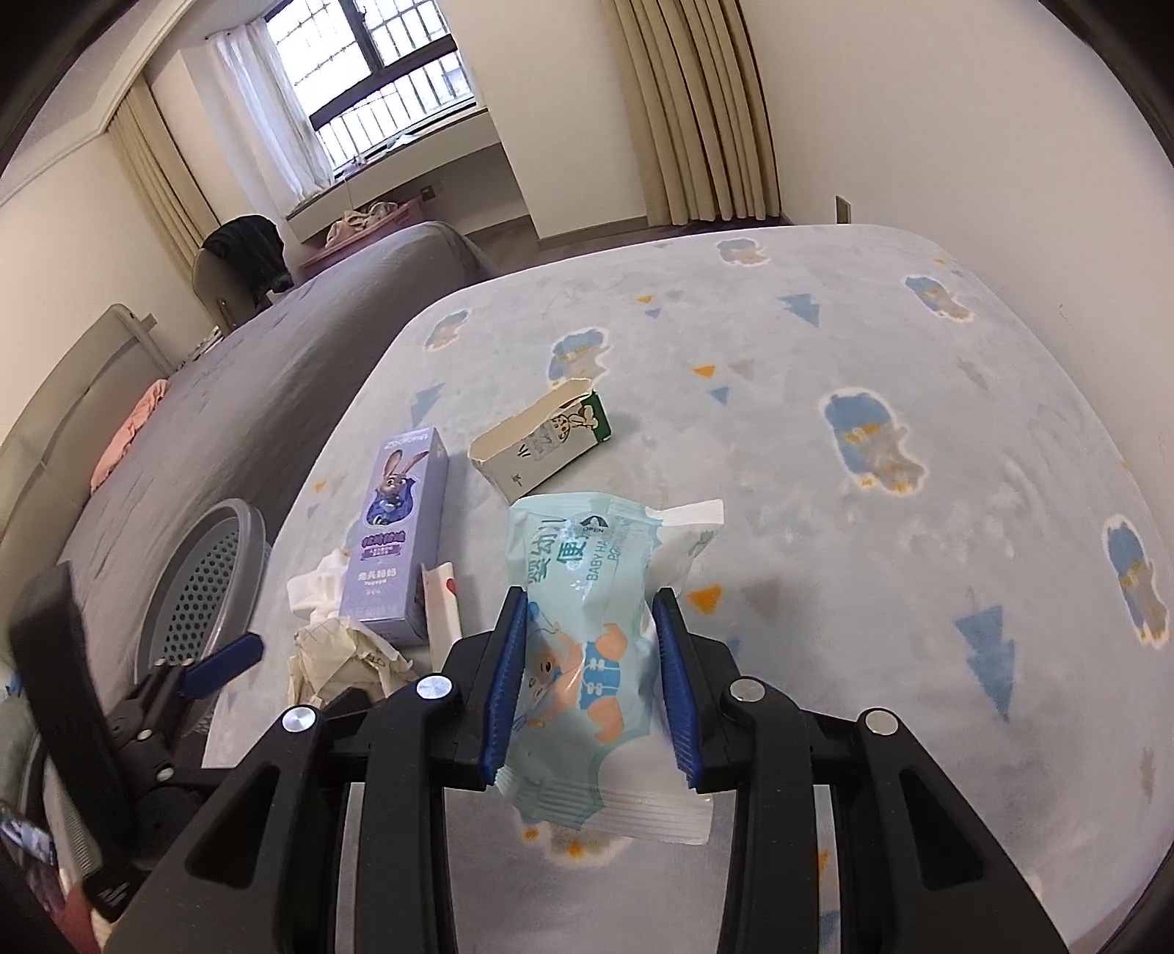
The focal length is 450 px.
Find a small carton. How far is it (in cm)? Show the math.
Pixel: (527, 448)
Edge pixels: (485, 476), (600, 399)
Size in pixels = sqrt((600 - 485)^2 + (476 - 399)^2) = 138 px
Physical size: about 8.3 cm
Depth = focal length * physical size / size in pixels = 450 * 8.3 / 138 = 27.1 cm
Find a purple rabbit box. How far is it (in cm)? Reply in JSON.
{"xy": [397, 531], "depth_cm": 24.6}
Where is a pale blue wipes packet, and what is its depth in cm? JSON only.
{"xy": [588, 759], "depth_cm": 8.8}
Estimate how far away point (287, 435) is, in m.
0.583
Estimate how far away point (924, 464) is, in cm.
20.8
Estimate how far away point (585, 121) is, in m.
1.327
